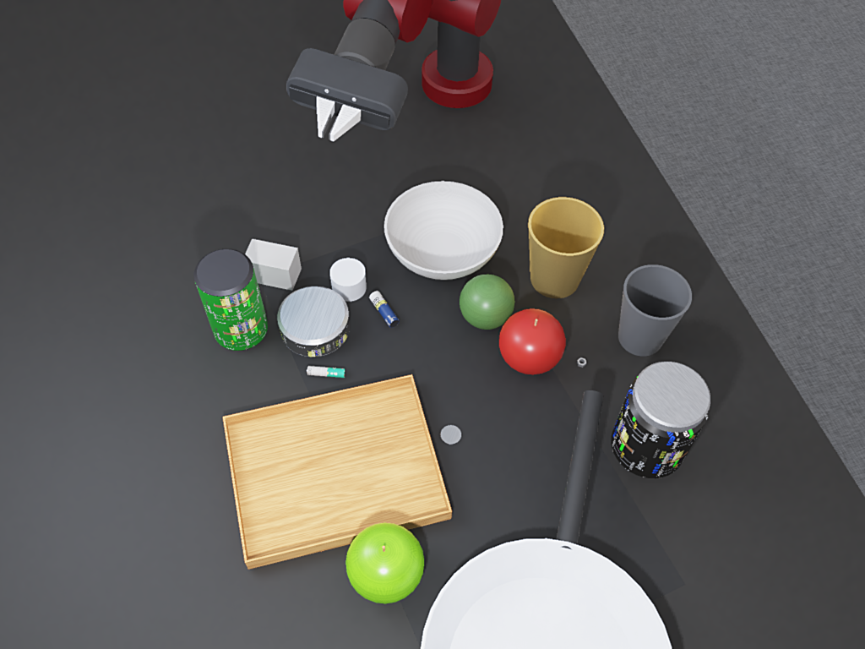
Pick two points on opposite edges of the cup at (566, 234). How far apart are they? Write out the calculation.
True span ≈ 12.1 cm
Edge pixels: (566, 198), (566, 296)
Span in pixels = 296 - 198 = 98 px
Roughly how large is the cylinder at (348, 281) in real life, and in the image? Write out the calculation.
True span ≈ 5.3 cm
Edge pixels: (346, 258), (350, 300)
Span in pixels = √((350 - 346)² + (300 - 258)²) = 42 px
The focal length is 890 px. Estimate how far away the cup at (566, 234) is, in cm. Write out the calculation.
Distance = focal length · true span / span in pixels = 890 · 12.1 / 98 = 109.9 cm
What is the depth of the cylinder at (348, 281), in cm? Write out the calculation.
Distance = focal length · true span / span in pixels = 890 · 5.3 / 42 = 112.3 cm
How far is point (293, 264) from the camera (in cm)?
111.1
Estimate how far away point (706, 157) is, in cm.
241.8
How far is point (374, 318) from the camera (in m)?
1.11
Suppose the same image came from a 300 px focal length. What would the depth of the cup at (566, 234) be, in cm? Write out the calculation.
Distance = focal length · true span / span in pixels = 300 · 12.1 / 98 = 37.0 cm
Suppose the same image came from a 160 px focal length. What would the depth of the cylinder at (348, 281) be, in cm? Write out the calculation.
Distance = focal length · true span / span in pixels = 160 · 5.3 / 42 = 20.2 cm
